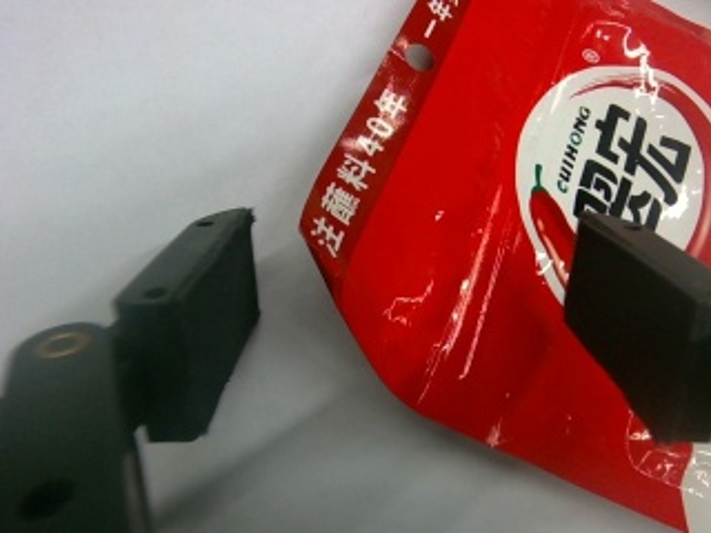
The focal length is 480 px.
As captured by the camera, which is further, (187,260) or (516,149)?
(516,149)

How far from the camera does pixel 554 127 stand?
0.127 m

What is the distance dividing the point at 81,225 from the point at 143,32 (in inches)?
2.09

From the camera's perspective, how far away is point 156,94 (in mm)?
117

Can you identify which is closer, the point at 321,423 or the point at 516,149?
the point at 321,423

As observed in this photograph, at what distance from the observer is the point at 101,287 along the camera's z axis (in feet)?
0.327

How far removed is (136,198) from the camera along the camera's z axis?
0.352 ft

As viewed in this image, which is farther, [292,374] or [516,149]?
[516,149]

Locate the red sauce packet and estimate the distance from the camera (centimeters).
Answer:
(534,254), 11.2 centimeters

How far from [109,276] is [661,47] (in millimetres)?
165

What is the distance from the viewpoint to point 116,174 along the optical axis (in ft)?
0.355

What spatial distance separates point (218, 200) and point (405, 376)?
0.187 ft

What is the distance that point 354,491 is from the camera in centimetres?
9.5

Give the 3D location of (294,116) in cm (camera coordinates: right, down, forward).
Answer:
(-1.5, -3.7, 12.1)

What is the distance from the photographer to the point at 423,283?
99 mm

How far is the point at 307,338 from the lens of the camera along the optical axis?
0.104 metres

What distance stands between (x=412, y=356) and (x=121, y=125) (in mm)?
83

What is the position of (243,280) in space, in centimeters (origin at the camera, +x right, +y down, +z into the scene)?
(-2.1, 0.3, 9.1)
